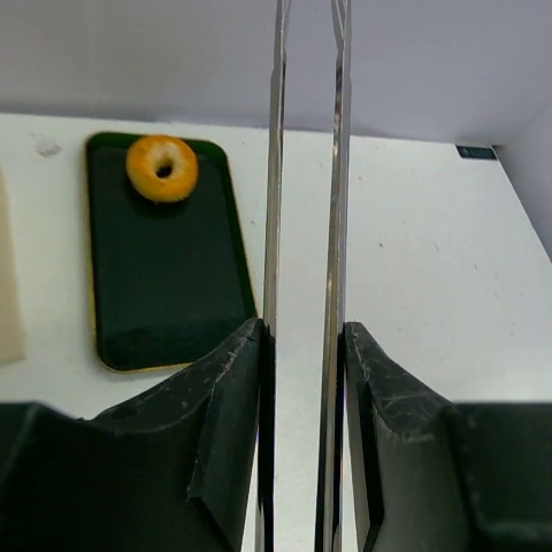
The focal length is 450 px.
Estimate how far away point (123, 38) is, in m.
0.51
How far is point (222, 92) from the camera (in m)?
0.63
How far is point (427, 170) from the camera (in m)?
0.83
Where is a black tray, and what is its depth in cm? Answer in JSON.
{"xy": [171, 290], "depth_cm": 53.5}
